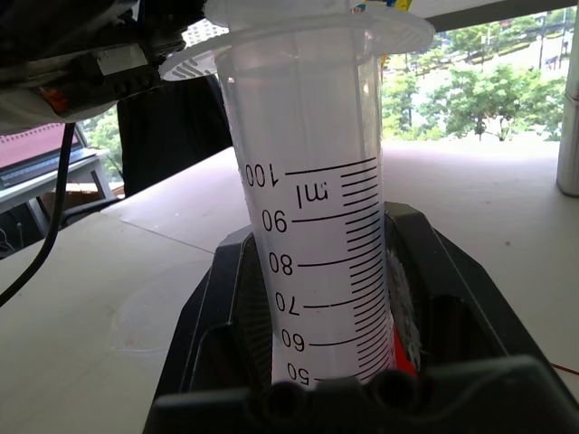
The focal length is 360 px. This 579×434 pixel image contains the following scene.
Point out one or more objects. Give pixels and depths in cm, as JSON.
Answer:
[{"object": "printed scale", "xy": [318, 226], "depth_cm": 7.7}]

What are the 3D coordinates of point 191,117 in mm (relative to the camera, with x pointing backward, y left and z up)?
(-937, 244, 257)

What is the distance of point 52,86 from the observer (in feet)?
0.380

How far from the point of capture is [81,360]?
0.870 feet

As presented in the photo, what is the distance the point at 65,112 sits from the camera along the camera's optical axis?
0.407 feet

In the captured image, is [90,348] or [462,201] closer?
[90,348]

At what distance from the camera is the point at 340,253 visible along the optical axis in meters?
0.079

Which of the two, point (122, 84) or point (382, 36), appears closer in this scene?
point (382, 36)

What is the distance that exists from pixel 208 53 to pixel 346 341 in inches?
2.84

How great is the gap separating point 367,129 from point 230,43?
33 millimetres

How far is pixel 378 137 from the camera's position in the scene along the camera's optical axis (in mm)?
80

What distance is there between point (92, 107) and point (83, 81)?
0.010 m

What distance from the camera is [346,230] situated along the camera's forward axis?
78 millimetres

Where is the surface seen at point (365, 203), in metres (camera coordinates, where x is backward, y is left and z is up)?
(-0.079, -0.018, 0.003)

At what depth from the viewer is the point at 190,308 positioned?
68 millimetres

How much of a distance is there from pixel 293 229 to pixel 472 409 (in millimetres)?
45

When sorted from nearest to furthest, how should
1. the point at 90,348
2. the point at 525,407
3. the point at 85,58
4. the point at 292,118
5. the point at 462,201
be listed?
the point at 525,407
the point at 292,118
the point at 85,58
the point at 90,348
the point at 462,201

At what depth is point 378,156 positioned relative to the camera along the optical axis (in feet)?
0.266
